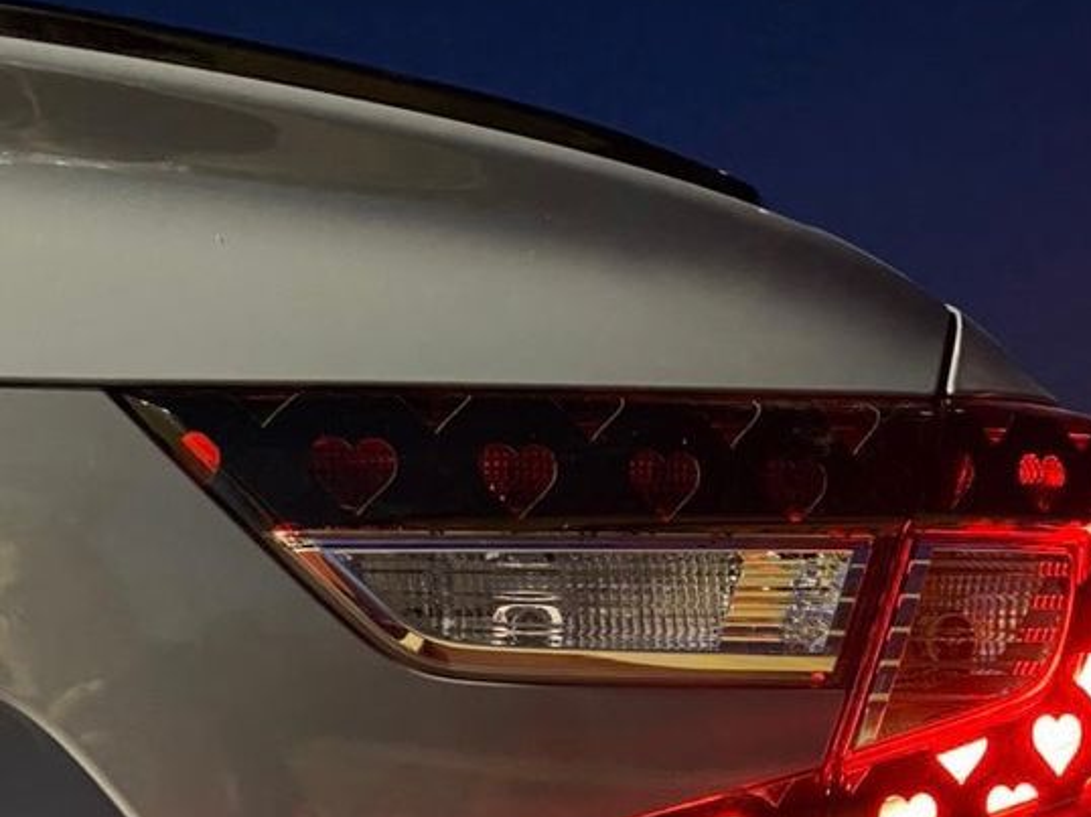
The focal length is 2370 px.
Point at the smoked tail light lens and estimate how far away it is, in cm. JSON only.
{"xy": [726, 576], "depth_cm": 102.9}
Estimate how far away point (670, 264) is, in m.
1.038
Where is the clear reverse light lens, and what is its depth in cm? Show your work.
Position in the image: (603, 599)
Edges: (303, 562), (846, 611)
Size in pixels = √((846 - 303)² + (611 - 562)²) = 545 px
Physical size ≈ 23.5 cm
Distance from the camera = focal length · physical size / size in pixels = 2370 · 23.5 / 545 = 102.2 cm
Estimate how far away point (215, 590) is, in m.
0.985
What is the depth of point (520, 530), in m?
1.015
